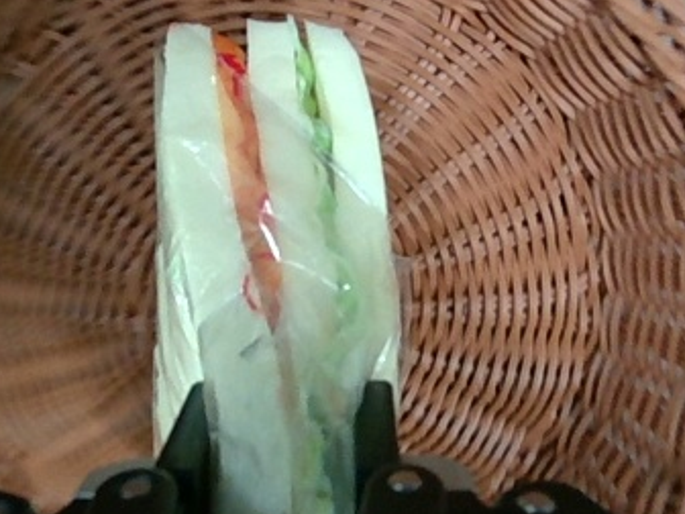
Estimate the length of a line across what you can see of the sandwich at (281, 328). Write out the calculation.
True size: about 4.6 cm
Edge pixels: (160, 328), (398, 328)
Apparent size = 398 - 160 = 238 px
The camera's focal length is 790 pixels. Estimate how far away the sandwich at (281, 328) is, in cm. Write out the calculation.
Depth = focal length * true size / apparent size = 790 * 4.6 / 238 = 15.3 cm
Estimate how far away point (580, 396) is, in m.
0.263
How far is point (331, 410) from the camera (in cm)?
14.5
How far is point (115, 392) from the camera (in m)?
0.258
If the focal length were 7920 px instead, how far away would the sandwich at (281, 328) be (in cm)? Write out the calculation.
Depth = focal length * true size / apparent size = 7920 * 4.6 / 238 = 153.1 cm
